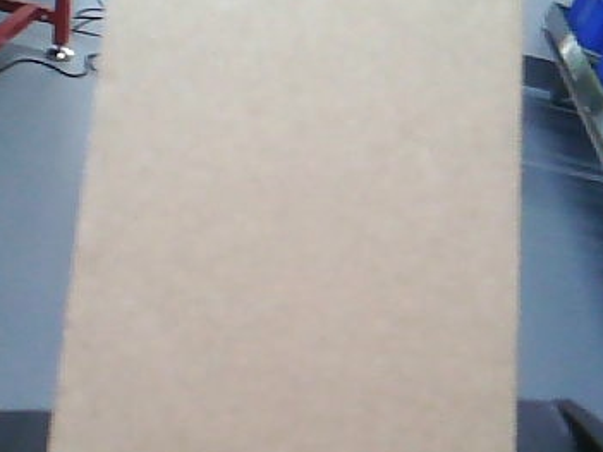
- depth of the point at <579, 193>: 247.2cm
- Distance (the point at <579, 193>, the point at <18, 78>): 162.6cm
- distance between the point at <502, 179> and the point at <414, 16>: 2.0cm
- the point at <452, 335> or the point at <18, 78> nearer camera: the point at <452, 335>
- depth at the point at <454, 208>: 8.6cm
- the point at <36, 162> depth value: 202.3cm
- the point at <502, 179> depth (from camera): 8.8cm
